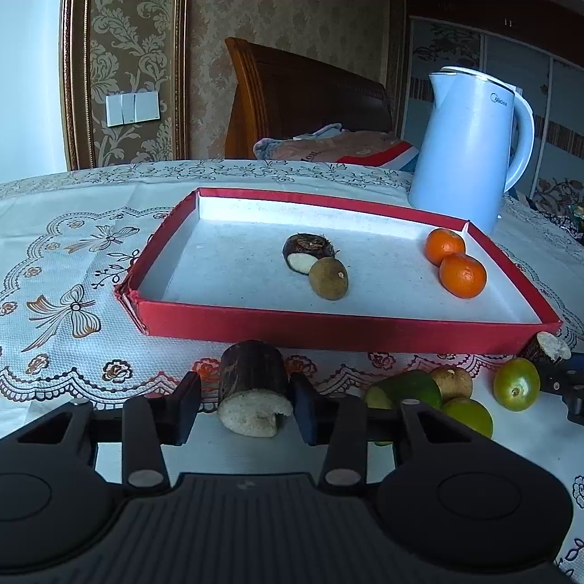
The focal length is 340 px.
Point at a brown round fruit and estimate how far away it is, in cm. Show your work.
Position in the image: (327, 276)
Endpoints: (328, 257), (328, 299)
Apparent span = 299 - 257 = 42 px
True span ~ 3.0 cm
Depth = focal length * true span / apparent span = 340 * 3.0 / 42 = 24.3 cm
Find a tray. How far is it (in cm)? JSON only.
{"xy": [212, 274], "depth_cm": 26.3}
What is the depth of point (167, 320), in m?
0.186
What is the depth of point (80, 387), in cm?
16.8
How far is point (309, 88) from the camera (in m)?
1.319
